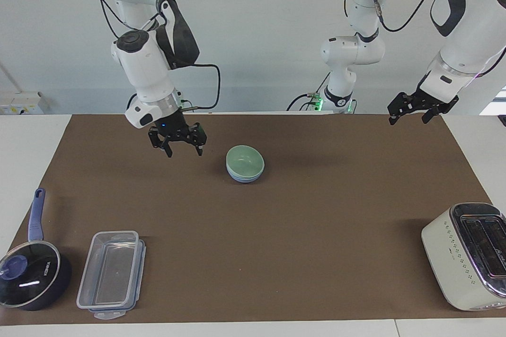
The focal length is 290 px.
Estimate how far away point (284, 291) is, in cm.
83.2
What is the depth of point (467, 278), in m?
0.735
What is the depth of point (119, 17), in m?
1.001
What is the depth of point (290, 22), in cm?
157.2
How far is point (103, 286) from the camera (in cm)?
82.7
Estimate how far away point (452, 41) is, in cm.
55.7
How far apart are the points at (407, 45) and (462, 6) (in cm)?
136.7
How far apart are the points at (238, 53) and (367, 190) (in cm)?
111.7
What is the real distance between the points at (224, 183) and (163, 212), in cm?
22.9
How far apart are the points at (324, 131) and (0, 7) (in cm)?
168.1
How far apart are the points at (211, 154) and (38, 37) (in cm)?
127.6
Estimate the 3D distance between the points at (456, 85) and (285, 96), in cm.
144.6
